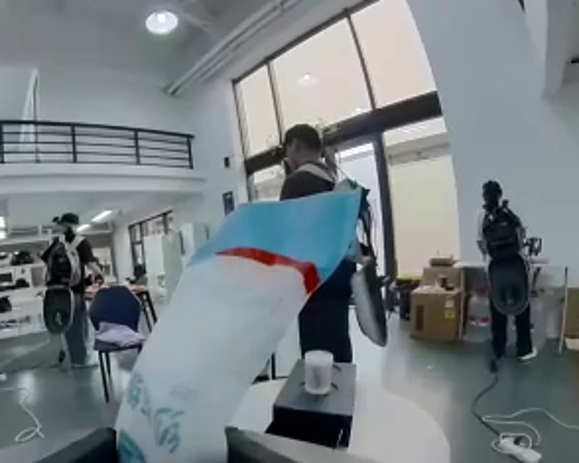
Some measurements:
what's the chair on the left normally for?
sitting on
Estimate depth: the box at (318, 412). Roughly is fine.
Estimated at 0.5 m.
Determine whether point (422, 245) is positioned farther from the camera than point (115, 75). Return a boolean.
false
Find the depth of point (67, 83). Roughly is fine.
Point (67, 83) sits about 4.5 m away.
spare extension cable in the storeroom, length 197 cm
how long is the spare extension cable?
The spare extension cable is 197 cm long.
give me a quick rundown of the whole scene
A bag-like item in white, blue and red fills the middle of the view, with a white cup on a dark stand beside it. Three people wearing backpack-style gear stand around a bright, high-ceilinged room. There are big windows, a railed upper level, a chair and some cardboard boxes in the background.
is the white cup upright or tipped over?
The white cup is upright.
